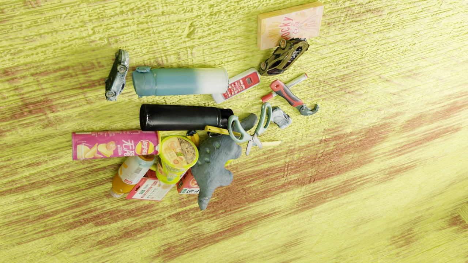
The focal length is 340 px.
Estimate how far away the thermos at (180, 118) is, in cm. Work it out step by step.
Opposite edges: (139, 114), (233, 114)
Physical size parallel to the image plane: about 24.7 cm
Apparent size = 233 - 139 = 94 px
Distance = focal length * physical size / apparent size = 340 * 24.7 / 94 = 89.3 cm
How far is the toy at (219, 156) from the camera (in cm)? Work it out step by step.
Opposite edges: (242, 119), (205, 209)
Physical size parallel to the image plane: about 29.4 cm
Apparent size = sqrt((242 - 205)^2 + (209 - 119)^2) = 97 px
Distance = focal length * physical size / apparent size = 340 * 29.4 / 97 = 103.1 cm
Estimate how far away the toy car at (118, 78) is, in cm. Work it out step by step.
Opposite edges: (126, 51), (107, 100)
Physical size parallel to the image plane: about 11.4 cm
Apparent size = sqrt((126 - 107)^2 + (100 - 51)^2) = 53 px
Distance = focal length * physical size / apparent size = 340 * 11.4 / 53 = 73.1 cm
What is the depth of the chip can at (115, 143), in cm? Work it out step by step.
Opposite edges: (72, 146), (160, 142)
Physical size parallel to the image plane: about 22.4 cm
Apparent size = sqrt((160 - 72)^2 + (146 - 142)^2) = 88 px
Distance = focal length * physical size / apparent size = 340 * 22.4 / 88 = 86.5 cm
